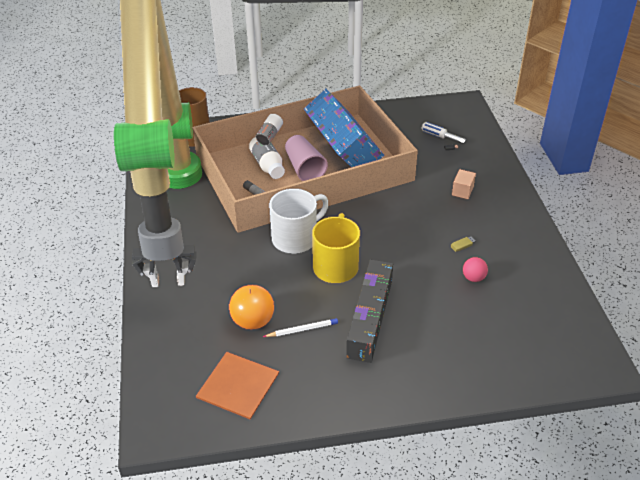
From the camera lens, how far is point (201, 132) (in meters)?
1.64

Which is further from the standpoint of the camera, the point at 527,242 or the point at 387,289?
the point at 527,242

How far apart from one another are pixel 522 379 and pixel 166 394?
557mm

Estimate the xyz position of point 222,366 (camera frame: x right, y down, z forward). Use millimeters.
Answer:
(-156, 202, 1272)

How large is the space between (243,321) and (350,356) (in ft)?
0.60

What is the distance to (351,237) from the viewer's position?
56.09 inches

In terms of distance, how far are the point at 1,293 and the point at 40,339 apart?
237mm

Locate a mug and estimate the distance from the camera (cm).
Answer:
[335, 259], 136.9 cm

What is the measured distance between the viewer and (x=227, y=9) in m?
3.01

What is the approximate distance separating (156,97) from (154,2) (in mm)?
157

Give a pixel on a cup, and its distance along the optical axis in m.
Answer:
(299, 156), 1.581 m

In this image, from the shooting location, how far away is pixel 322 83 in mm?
3152

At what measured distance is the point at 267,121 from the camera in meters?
1.62

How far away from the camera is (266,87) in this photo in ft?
10.28

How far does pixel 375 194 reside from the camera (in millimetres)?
1586

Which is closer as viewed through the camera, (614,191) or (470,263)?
(470,263)

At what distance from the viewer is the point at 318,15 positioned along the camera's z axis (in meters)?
3.56

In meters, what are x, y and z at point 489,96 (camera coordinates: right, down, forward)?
(0.653, -0.553, 3.072)

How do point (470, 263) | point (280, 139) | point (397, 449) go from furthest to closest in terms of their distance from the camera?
1. point (397, 449)
2. point (280, 139)
3. point (470, 263)
